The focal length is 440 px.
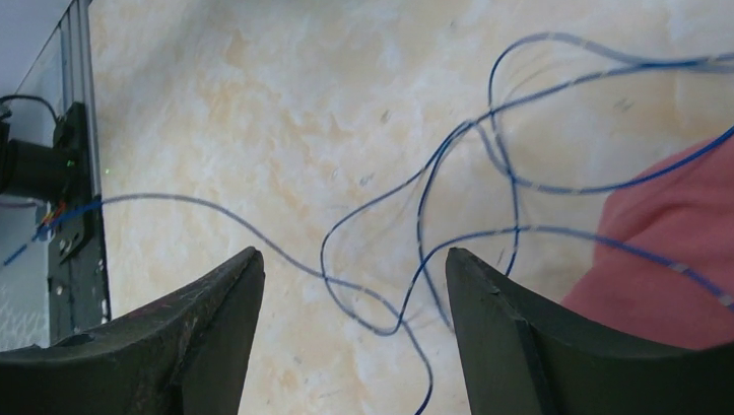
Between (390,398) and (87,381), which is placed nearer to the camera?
(87,381)

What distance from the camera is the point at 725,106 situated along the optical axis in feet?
0.525

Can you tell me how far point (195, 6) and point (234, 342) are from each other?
1.324 feet

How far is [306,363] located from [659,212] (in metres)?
0.203

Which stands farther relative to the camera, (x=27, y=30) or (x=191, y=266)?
(x=27, y=30)

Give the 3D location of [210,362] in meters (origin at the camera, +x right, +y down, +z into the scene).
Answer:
(-0.034, 0.034, 0.097)

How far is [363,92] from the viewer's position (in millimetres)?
270

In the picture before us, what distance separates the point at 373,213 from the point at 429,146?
0.050 m

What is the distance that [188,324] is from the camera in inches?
3.40

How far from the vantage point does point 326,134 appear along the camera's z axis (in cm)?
28.4

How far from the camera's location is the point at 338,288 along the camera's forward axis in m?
0.257

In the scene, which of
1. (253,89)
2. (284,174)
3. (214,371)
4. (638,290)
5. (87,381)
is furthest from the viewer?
(253,89)

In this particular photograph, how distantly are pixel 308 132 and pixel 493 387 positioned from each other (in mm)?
225

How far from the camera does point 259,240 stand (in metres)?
0.306

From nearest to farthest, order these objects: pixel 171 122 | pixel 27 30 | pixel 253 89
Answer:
1. pixel 253 89
2. pixel 171 122
3. pixel 27 30

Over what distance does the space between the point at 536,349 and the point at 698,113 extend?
0.476 feet

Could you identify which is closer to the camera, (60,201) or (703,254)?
(703,254)

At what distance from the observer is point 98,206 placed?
0.474 m

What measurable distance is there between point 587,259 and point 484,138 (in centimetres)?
7.4

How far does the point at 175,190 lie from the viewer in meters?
0.384

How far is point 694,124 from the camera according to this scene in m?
0.165

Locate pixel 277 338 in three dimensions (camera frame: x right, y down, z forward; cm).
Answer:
(-5.7, 8.3, 28.0)

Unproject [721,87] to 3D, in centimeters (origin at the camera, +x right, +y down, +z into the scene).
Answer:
(13.4, -4.5, 16.2)
